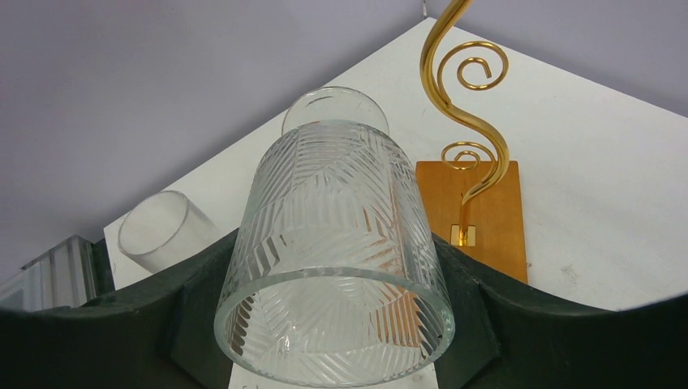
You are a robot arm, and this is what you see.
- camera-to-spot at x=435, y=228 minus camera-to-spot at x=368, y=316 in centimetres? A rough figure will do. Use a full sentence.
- The spot at x=435, y=228 is more remote from the camera than the spot at x=368, y=316 by 28 cm.
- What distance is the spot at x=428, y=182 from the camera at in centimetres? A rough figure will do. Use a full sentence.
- The spot at x=428, y=182 lies at roughly 43 cm from the camera.
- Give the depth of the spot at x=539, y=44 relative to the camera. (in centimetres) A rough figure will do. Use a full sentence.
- The spot at x=539, y=44 lies at roughly 54 cm from the camera.
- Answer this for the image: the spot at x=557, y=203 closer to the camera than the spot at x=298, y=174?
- nope
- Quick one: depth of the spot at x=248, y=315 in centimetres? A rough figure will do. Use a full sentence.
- The camera sees the spot at x=248, y=315 at a depth of 10 cm.
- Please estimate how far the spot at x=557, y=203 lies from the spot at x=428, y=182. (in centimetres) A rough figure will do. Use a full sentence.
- A string stretched from the spot at x=557, y=203 to the spot at x=428, y=182 would measure 14 cm.
